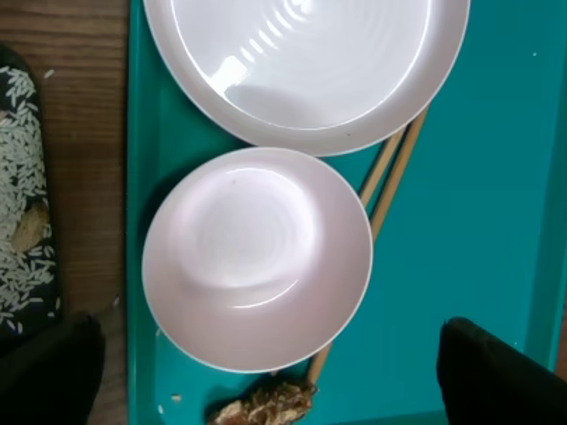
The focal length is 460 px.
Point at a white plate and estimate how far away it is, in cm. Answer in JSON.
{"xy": [307, 11], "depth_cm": 26.0}
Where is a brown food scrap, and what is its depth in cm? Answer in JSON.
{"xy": [27, 236], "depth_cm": 24.3}
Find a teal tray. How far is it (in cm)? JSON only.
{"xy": [475, 242], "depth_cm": 31.7}
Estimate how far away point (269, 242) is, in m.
0.274
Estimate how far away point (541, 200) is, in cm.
32.5
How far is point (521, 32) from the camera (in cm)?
30.1
